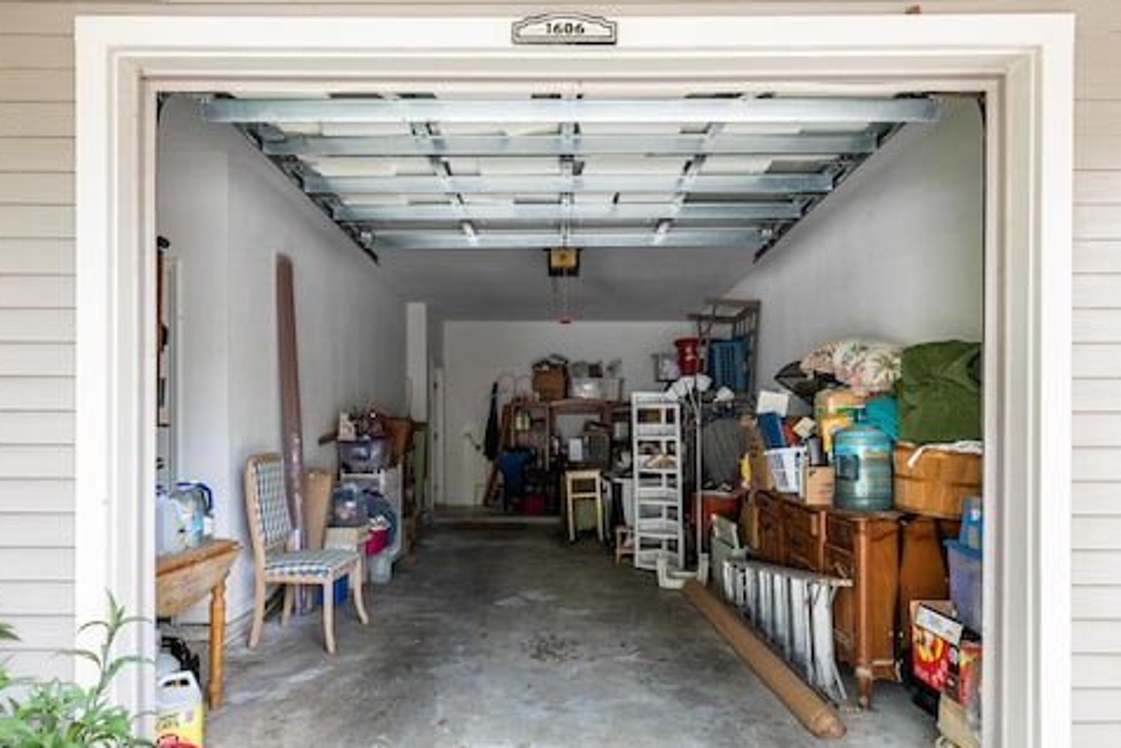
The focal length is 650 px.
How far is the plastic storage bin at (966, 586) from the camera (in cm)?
225.6
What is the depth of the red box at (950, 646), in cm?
227.9
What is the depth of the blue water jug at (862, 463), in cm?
281.1
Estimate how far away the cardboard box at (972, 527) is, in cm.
226.2
